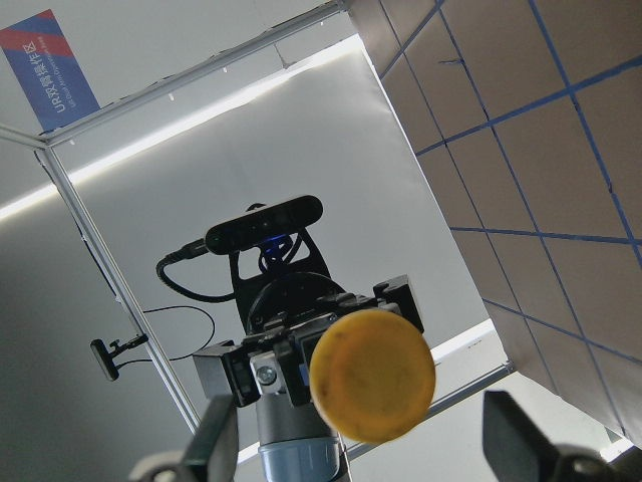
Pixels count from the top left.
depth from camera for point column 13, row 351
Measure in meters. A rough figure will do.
2.47 m

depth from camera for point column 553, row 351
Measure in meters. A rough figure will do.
1.11 m

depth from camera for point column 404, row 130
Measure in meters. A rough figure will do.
1.35 m

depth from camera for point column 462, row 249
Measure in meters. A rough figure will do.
1.37 m

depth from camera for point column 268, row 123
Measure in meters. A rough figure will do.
2.47 m

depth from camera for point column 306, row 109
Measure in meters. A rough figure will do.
2.48 m

